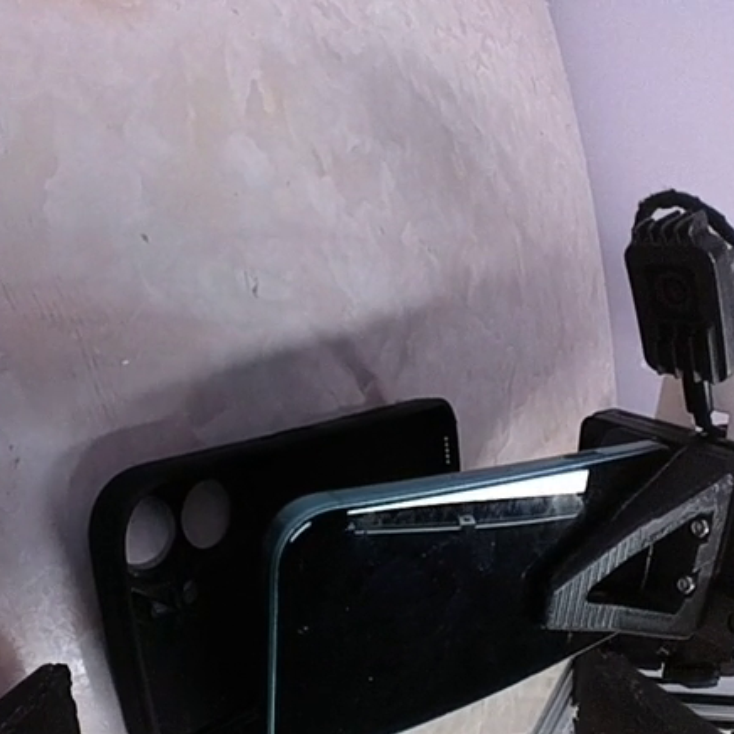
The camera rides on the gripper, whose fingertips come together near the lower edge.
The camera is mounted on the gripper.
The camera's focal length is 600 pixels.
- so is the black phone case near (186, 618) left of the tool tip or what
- Yep.
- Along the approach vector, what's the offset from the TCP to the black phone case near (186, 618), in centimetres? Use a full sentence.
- In the pointing direction, the distance still to close between the jaws and the black phone case near (186, 618) is 3.2 cm.
